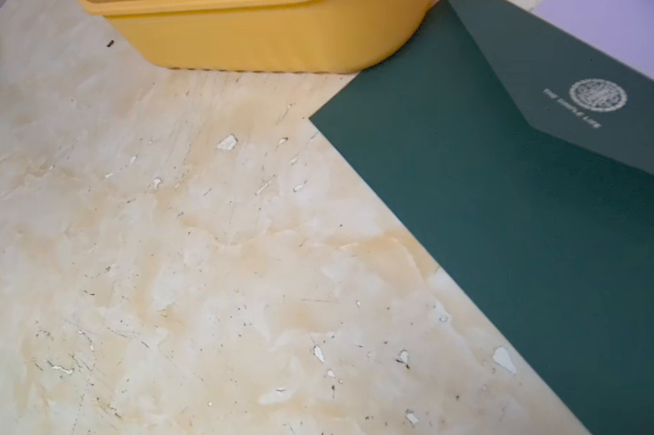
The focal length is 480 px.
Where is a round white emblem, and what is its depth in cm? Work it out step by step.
Position in the image: (599, 96)
Opposite edges: (570, 95), (626, 95)
Size in pixels = 626 - 570 = 56 px
Real size: about 2.2 cm
Depth = focal length * real size / size in pixels = 480 * 2.2 / 56 = 18.9 cm
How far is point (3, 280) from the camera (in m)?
0.360
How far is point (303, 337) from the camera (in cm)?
23.2
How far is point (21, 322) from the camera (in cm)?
33.3
